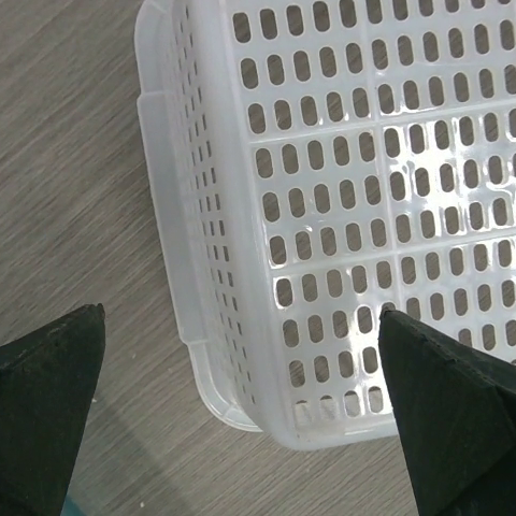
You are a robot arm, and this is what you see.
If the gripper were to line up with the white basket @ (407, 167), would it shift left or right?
right
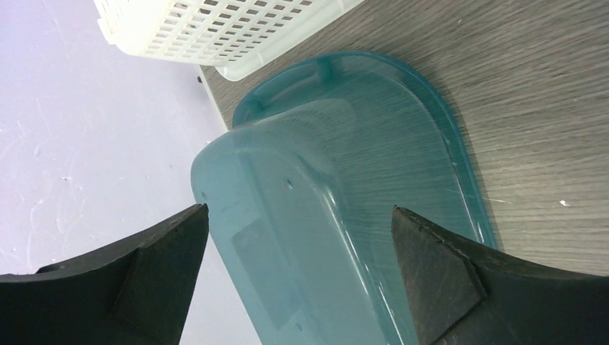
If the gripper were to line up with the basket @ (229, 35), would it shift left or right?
left
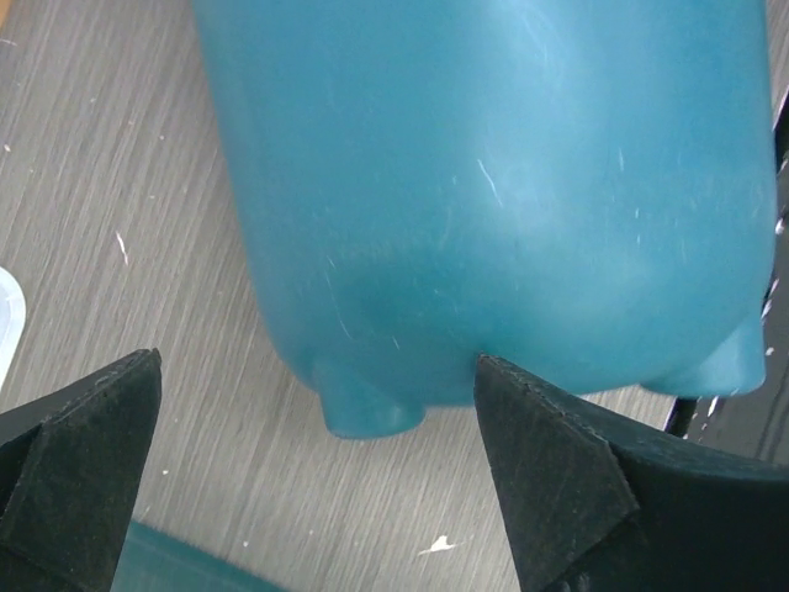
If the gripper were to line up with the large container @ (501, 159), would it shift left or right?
right
